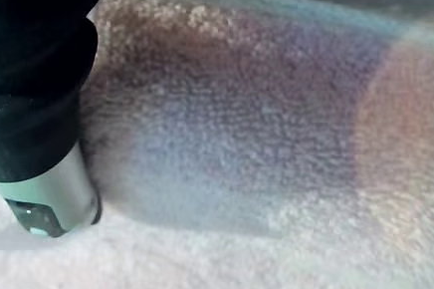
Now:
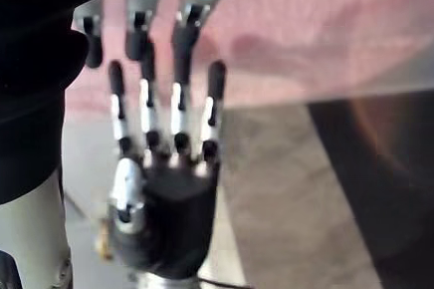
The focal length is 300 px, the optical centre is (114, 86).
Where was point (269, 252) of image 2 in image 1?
out of view
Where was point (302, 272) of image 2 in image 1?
out of view
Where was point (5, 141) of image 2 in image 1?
on the gripper
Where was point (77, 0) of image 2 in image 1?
on the gripper
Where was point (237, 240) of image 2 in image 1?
out of view
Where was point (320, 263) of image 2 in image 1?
out of view
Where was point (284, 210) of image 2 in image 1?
out of view
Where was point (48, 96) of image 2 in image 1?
on the gripper
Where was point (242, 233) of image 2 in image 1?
out of view
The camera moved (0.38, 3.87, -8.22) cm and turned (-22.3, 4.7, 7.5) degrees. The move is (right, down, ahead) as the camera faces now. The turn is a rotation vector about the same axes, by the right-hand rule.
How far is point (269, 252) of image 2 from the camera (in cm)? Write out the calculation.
Match in image 1: out of view, so can't triangulate
Depth by eye ≈ 39.3 cm
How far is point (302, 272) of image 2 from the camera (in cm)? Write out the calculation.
Match in image 1: out of view, so can't triangulate
Depth by eye ≈ 37.8 cm
